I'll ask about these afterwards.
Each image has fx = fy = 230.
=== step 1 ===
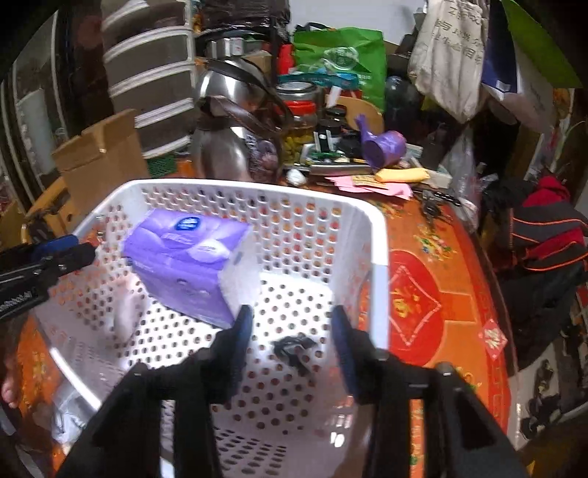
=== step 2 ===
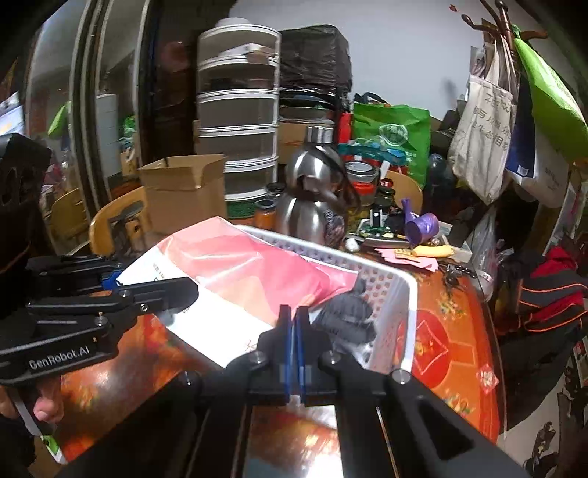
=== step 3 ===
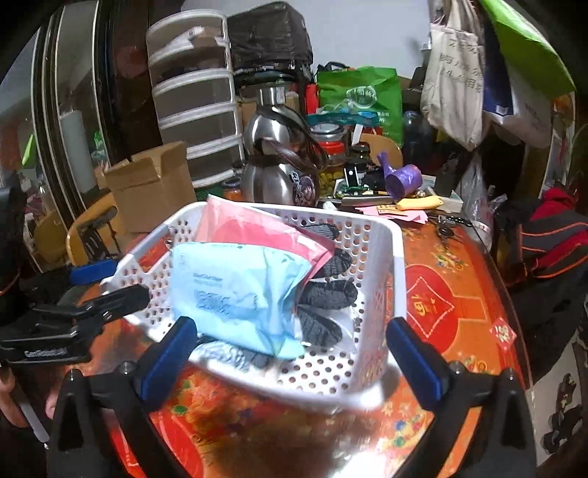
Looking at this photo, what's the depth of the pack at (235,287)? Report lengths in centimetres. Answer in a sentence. Along the camera's viewing axis, the pack at (235,287) is 18.1 cm out.
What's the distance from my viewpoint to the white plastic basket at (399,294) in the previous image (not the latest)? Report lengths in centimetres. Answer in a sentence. From where the picture was taken, the white plastic basket at (399,294) in the previous image (not the latest) is about 28.5 cm away.
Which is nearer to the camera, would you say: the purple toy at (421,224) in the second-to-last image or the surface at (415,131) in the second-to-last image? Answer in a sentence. In the comparison between the purple toy at (421,224) in the second-to-last image and the surface at (415,131) in the second-to-last image, the closer to the camera is the purple toy at (421,224) in the second-to-last image.
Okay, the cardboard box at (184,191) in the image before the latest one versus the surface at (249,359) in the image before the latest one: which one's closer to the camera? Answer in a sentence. Looking at the cardboard box at (184,191) in the image before the latest one and the surface at (249,359) in the image before the latest one, the camera sits closer to the surface at (249,359) in the image before the latest one.
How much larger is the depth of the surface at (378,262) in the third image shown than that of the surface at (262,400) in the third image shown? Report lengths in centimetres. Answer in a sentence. The front-to-back separation from the surface at (262,400) in the third image shown back to the surface at (378,262) in the third image shown is 5.0 cm.
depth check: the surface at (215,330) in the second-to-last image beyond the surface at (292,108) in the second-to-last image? nope
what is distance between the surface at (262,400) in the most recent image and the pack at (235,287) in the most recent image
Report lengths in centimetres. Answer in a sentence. The surface at (262,400) in the most recent image and the pack at (235,287) in the most recent image are 14.1 cm apart.
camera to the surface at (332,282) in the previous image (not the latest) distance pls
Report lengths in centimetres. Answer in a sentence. The camera sees the surface at (332,282) in the previous image (not the latest) at a depth of 15.6 cm.
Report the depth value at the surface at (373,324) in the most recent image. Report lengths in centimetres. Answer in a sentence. The surface at (373,324) in the most recent image sits 22.7 cm from the camera.
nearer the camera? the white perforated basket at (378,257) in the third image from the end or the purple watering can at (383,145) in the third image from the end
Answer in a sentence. Between the white perforated basket at (378,257) in the third image from the end and the purple watering can at (383,145) in the third image from the end, the lens is nearest to the white perforated basket.
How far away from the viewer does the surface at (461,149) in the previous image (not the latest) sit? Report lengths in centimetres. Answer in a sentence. The distance from the camera to the surface at (461,149) in the previous image (not the latest) is 52.2 cm.
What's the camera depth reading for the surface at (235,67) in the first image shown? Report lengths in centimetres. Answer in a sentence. The camera is separated from the surface at (235,67) in the first image shown by 22.1 cm.
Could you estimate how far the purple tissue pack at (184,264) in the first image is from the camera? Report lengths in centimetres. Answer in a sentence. The camera's distance to the purple tissue pack at (184,264) in the first image comes out to 16.0 cm.
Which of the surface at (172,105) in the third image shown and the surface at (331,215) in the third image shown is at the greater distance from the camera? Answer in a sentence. For the surface at (172,105) in the third image shown versus the surface at (331,215) in the third image shown, the deeper object is the surface at (172,105) in the third image shown.
